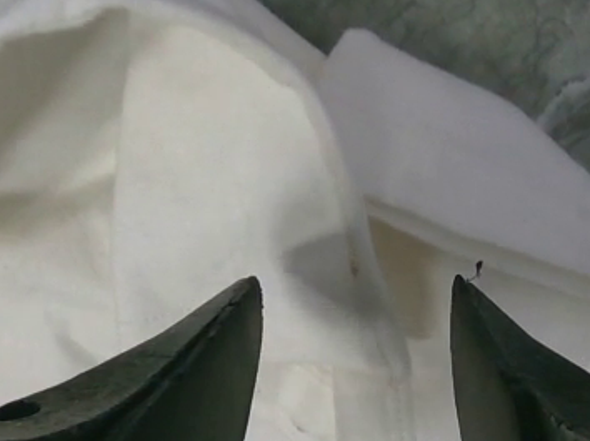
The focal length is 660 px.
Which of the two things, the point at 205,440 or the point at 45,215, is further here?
the point at 45,215

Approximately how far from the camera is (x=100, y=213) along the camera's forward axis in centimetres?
20.0

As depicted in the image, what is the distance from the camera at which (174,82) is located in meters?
0.16

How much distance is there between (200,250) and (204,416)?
0.07m

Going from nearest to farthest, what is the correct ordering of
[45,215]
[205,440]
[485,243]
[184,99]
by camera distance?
[205,440], [485,243], [184,99], [45,215]

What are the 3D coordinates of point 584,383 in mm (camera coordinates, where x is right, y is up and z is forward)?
(39, -22, 85)

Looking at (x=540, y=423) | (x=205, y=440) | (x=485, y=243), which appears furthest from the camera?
(x=485, y=243)

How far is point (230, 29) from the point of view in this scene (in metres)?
0.14

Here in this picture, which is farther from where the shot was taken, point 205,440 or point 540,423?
point 205,440

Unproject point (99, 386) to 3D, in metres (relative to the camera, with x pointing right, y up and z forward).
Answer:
(-0.026, -0.022, 0.091)

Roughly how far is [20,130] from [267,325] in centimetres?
8.3

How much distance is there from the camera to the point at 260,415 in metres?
0.20

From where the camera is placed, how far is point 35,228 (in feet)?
0.67

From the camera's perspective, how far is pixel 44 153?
0.629ft

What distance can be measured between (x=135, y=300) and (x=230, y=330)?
0.243 ft

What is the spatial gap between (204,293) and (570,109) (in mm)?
109

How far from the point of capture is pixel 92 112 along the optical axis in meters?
0.18

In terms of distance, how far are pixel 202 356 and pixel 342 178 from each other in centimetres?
5.8

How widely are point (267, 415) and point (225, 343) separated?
0.09 metres

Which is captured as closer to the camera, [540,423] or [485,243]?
[540,423]

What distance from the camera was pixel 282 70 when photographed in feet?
0.45

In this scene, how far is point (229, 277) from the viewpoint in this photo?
0.17m

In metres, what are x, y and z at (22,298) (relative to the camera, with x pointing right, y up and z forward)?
(-0.082, -0.024, 0.211)
